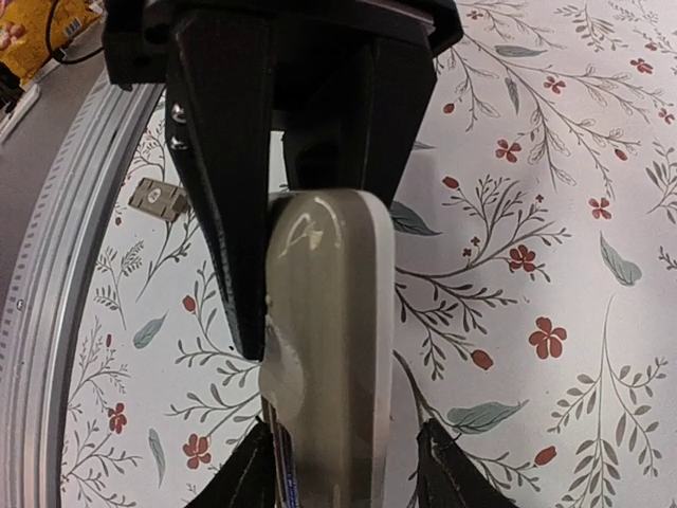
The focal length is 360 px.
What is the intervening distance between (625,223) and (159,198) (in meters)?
0.270

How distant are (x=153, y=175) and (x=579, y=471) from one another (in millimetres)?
300

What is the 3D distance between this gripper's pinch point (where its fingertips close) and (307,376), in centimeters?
3.5

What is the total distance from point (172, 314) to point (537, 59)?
26.6cm

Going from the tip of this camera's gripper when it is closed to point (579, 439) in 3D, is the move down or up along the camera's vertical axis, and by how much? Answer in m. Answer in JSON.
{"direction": "down", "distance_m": 0.022}

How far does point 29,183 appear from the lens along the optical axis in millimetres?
314

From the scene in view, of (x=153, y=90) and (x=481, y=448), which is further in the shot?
(x=153, y=90)

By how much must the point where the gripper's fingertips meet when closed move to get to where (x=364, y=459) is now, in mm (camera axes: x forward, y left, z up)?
(-20, -4, 5)

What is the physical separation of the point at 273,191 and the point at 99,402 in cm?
17.1

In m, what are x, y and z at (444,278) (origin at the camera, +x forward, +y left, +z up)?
(0.150, -0.045, -0.012)

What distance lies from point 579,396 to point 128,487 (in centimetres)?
23.2

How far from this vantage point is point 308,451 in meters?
0.076

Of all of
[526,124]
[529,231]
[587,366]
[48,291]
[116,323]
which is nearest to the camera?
[587,366]

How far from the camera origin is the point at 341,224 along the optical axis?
65mm

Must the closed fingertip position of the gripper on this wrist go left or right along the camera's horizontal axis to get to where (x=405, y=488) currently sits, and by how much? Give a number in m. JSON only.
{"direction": "right", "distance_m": 0.025}

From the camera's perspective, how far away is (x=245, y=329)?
0.262ft

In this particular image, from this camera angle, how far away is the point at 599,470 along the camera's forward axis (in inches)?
3.93

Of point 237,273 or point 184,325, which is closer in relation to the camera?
point 237,273

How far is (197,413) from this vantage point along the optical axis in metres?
0.157

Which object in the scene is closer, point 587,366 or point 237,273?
point 237,273

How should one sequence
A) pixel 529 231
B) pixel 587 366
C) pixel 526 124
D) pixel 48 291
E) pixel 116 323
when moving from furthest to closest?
1. pixel 48 291
2. pixel 116 323
3. pixel 526 124
4. pixel 529 231
5. pixel 587 366

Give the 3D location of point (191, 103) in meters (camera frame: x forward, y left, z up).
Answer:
(0.062, 0.029, 0.029)

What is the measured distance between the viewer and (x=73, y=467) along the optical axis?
16.4 cm

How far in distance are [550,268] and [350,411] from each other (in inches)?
4.50

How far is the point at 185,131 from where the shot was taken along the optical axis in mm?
89

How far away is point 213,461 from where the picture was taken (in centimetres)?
14.6

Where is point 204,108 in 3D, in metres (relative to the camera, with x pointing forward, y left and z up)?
(0.063, 0.026, 0.028)
